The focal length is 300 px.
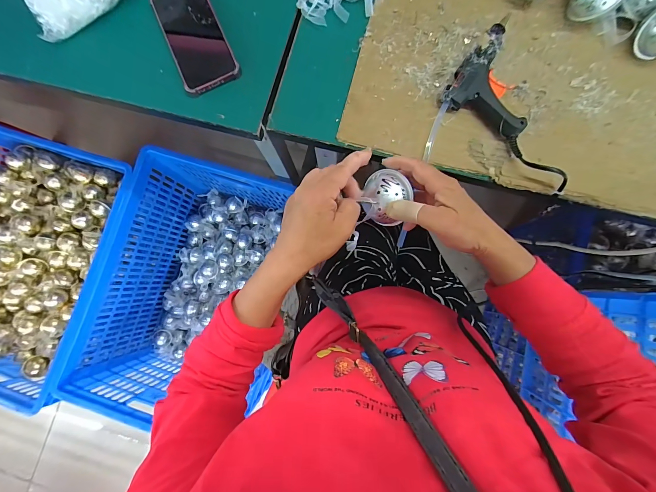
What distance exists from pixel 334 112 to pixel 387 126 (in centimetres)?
7.5

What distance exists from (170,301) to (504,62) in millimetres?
1114

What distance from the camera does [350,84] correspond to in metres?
0.412

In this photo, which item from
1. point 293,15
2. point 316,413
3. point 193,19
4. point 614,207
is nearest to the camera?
point 316,413

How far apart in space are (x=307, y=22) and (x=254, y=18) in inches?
3.13

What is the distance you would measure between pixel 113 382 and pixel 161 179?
1.957 feet

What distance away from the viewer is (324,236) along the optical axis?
0.899ft

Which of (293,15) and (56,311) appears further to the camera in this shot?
(56,311)

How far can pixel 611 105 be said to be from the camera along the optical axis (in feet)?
1.291

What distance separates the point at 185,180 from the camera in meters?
1.013

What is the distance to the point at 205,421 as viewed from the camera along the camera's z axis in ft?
0.885

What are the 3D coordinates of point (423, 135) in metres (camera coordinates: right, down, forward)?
(0.125, -0.145, 0.389)

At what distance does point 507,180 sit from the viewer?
0.380 m

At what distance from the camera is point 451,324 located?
0.369m

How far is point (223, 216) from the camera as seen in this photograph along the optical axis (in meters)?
1.056

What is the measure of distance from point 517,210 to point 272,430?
3.711 feet

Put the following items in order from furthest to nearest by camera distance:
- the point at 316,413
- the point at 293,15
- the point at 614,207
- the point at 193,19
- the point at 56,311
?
the point at 56,311 → the point at 193,19 → the point at 293,15 → the point at 614,207 → the point at 316,413

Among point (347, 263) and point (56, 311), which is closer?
point (347, 263)

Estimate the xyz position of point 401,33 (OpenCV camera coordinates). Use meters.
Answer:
(0.102, -0.296, 0.415)

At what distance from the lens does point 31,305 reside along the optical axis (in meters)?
0.831

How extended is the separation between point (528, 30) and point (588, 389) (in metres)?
0.455

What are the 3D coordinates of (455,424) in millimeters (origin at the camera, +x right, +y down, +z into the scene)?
(89, 124, 206)

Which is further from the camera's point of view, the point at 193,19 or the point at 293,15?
the point at 193,19
